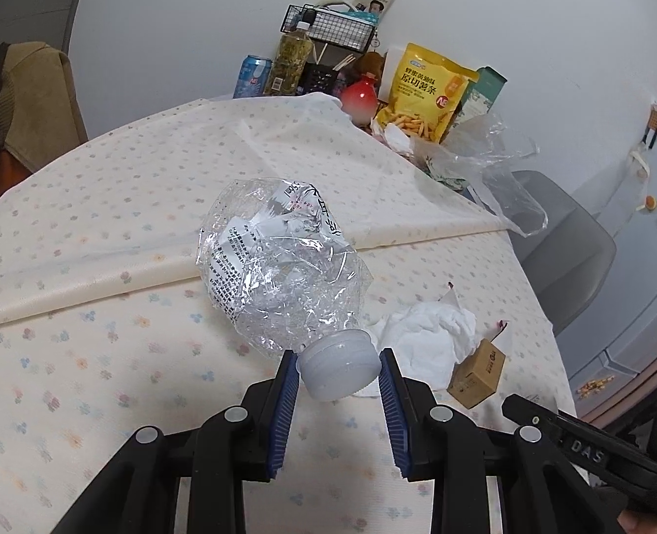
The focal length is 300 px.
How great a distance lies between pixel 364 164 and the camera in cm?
48.4

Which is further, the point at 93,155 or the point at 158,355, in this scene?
the point at 93,155

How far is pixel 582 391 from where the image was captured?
0.796 metres

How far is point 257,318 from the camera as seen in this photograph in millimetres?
122

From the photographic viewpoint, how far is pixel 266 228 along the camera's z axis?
13.4cm

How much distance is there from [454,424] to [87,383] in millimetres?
176

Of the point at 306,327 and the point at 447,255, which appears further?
the point at 447,255

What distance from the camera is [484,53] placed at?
71.5 cm

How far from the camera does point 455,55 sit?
0.745 meters

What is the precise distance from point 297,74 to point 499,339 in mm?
760

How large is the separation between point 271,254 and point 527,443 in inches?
4.56

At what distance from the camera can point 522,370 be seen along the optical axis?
249 millimetres

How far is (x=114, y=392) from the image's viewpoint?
0.123 m

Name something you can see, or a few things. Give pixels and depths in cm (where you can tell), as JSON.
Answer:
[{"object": "wire basket", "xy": [337, 23]}, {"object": "can", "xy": [253, 75], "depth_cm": 54.1}, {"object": "yellow snack bag", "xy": [428, 92], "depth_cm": 66.0}, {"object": "crushed clear plastic bottle", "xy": [283, 267]}]

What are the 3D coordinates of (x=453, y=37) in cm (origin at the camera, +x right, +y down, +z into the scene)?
(39.4, -75.4, 70.9)

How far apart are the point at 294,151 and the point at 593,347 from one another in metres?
1.204

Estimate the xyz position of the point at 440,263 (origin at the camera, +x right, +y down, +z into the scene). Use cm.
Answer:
(13.2, -0.6, 34.3)

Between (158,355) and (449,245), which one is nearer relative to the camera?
(158,355)
